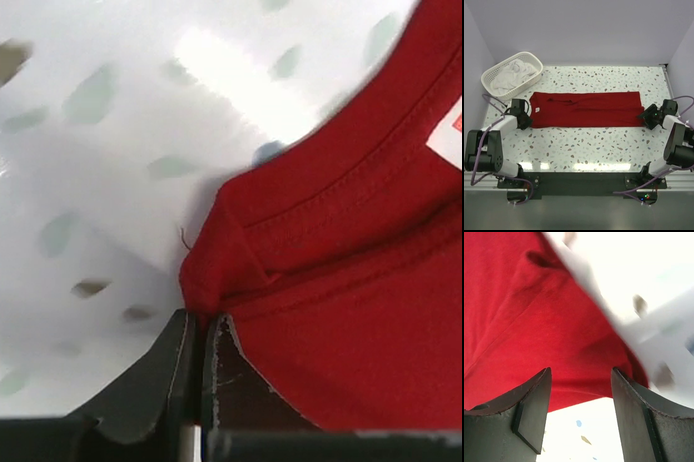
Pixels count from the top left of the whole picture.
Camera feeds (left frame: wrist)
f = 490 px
With the gripper as reference, the red t-shirt at pixel (422, 313) sits to the right.
The forward distance from the fingertips along the approach axis to the red t-shirt at pixel (422, 313) is 0.7 cm.
